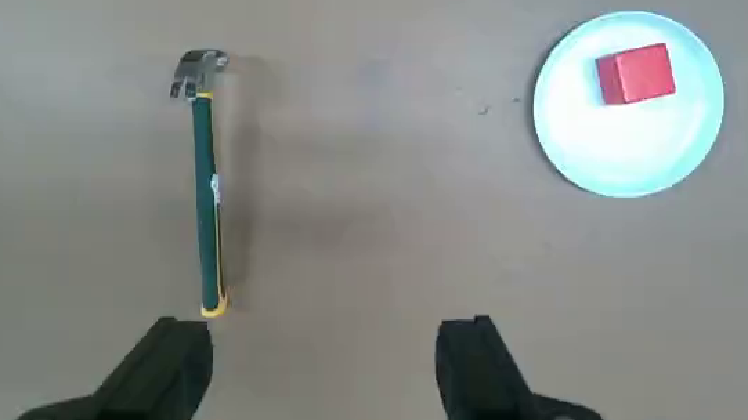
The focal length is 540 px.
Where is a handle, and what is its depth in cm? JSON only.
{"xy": [205, 156], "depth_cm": 53.4}
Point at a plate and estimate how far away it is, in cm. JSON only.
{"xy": [635, 149], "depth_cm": 54.6}
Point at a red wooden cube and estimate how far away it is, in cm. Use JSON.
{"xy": [635, 76], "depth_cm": 49.2}
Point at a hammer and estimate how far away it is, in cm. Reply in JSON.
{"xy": [198, 69], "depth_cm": 51.4}
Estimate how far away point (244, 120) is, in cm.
57.4
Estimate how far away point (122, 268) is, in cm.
59.9
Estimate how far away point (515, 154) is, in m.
0.559
